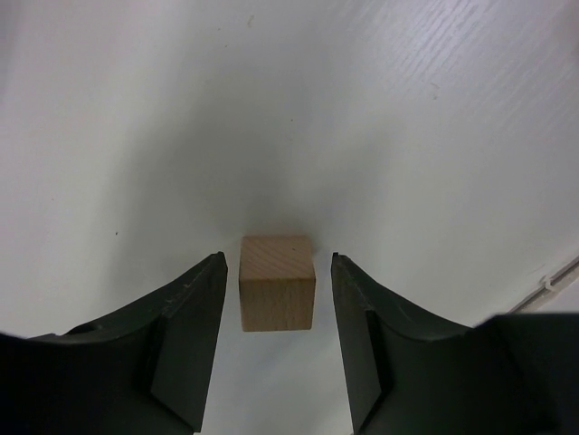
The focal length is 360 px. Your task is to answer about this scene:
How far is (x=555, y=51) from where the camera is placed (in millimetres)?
124

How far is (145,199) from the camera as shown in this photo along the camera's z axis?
144 millimetres

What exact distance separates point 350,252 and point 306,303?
0.131 ft

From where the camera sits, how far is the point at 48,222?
147 mm

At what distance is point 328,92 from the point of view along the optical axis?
12.7cm

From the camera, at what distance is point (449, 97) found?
0.131m

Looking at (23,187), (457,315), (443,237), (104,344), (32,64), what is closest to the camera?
(104,344)

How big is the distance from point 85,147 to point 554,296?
0.749 feet

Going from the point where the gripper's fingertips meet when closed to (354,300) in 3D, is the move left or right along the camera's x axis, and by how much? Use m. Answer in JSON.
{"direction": "right", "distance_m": 0.023}

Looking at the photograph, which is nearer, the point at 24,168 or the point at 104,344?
the point at 104,344

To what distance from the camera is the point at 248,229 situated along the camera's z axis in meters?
0.155

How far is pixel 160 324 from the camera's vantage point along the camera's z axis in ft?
0.255

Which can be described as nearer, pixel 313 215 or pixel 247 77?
pixel 247 77

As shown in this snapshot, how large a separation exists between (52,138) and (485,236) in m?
0.186

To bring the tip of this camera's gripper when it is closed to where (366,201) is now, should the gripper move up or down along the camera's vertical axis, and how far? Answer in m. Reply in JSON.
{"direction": "up", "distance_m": 0.025}

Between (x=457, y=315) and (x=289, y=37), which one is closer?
(x=289, y=37)

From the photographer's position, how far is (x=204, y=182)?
14.2 centimetres

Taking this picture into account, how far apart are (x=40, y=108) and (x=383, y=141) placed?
125mm

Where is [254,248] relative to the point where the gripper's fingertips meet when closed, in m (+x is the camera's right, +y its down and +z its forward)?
(-0.009, -0.006, -0.004)

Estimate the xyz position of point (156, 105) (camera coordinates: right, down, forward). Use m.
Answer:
(-0.048, -0.040, 0.125)

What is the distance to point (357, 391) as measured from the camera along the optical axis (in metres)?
0.088

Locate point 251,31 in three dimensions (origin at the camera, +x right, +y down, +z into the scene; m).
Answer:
(-0.013, -0.061, 0.115)

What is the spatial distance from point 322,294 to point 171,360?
105mm

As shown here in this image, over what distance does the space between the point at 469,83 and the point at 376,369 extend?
0.360 ft

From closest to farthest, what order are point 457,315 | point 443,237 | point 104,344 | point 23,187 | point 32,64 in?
point 104,344, point 32,64, point 23,187, point 443,237, point 457,315

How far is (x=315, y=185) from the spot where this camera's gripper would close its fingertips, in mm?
36

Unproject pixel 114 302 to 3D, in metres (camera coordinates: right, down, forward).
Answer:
(-0.087, 0.041, 0.172)
